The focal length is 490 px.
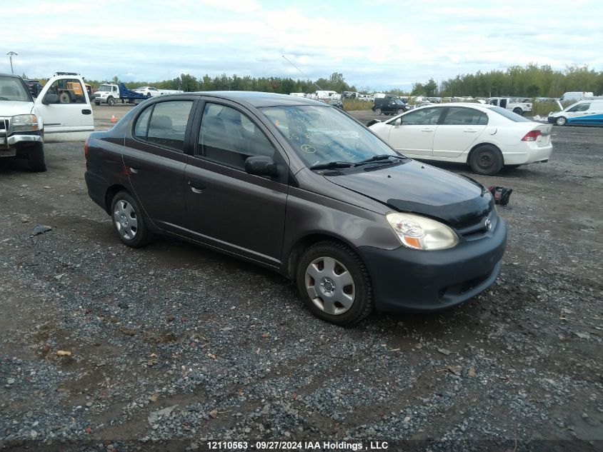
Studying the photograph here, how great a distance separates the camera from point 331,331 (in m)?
3.78

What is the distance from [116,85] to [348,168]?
4986 centimetres

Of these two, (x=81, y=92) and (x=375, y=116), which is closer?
(x=81, y=92)

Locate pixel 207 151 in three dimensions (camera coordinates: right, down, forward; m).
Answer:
(-0.86, -0.68, 4.55)

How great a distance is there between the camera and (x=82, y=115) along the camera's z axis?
11738mm

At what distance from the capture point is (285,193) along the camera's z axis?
399 centimetres

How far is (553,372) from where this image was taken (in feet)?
10.8

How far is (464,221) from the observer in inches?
146

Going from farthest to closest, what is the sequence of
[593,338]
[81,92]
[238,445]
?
1. [81,92]
2. [593,338]
3. [238,445]

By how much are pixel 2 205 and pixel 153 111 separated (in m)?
3.89

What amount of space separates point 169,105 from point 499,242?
134 inches

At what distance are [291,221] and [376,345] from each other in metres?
1.15

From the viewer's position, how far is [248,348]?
11.6 feet

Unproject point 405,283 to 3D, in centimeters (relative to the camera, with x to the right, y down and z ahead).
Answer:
(73, 41, 347)

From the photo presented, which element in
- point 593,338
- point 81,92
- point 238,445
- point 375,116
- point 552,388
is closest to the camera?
point 238,445

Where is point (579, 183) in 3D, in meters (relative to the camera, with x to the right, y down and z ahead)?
(5.89, -0.91, 10.46)

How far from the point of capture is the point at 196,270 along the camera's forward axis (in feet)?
16.3

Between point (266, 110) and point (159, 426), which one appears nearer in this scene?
point (159, 426)

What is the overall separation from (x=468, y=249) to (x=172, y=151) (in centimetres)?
291

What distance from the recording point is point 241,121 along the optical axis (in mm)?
4394

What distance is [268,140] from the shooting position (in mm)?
4172

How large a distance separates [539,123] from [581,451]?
9.42 meters

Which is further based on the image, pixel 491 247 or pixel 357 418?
pixel 491 247
